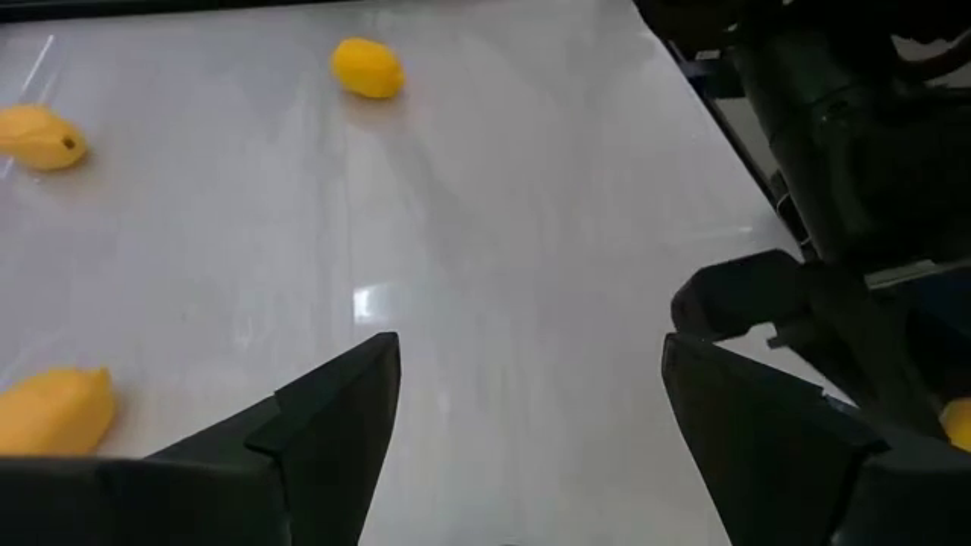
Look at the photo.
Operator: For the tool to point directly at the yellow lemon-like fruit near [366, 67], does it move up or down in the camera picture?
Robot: up
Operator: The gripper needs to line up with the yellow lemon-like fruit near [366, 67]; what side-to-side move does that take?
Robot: 4.9 in left
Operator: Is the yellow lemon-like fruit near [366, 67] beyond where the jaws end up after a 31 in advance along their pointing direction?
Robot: no
